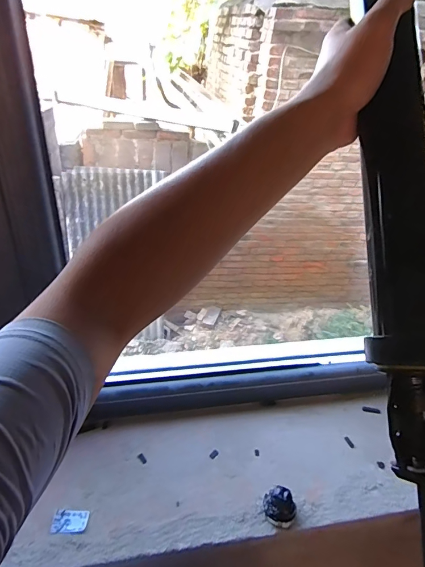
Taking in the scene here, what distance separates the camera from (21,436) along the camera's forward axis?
22.1cm

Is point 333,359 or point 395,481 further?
point 333,359

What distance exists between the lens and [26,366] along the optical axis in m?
0.24

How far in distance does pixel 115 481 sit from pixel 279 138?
583 mm

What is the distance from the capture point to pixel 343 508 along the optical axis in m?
0.61

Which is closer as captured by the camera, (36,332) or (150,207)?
(36,332)

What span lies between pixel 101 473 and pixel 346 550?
491mm

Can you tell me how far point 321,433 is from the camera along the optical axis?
733mm

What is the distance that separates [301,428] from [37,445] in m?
0.61

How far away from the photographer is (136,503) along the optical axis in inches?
23.45

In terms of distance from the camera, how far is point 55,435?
240 millimetres

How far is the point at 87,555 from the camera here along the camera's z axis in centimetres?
53.2

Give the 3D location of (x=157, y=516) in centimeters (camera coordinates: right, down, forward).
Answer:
(-8.3, 35.4, 57.8)

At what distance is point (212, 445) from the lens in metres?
0.68

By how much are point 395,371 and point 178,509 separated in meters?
0.46

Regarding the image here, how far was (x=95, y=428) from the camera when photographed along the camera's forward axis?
0.70 meters

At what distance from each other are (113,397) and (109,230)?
0.46m

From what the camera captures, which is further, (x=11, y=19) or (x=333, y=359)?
(x=333, y=359)

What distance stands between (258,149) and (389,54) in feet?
0.40

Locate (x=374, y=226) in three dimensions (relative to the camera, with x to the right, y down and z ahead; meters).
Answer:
(0.130, -0.045, 0.305)

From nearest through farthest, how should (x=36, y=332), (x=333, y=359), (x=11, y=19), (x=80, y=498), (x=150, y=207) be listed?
(x=36, y=332)
(x=150, y=207)
(x=11, y=19)
(x=80, y=498)
(x=333, y=359)

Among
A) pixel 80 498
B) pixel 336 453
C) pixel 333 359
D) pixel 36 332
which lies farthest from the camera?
pixel 333 359

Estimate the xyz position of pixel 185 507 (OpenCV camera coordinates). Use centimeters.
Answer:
(-4.2, 34.7, 59.2)
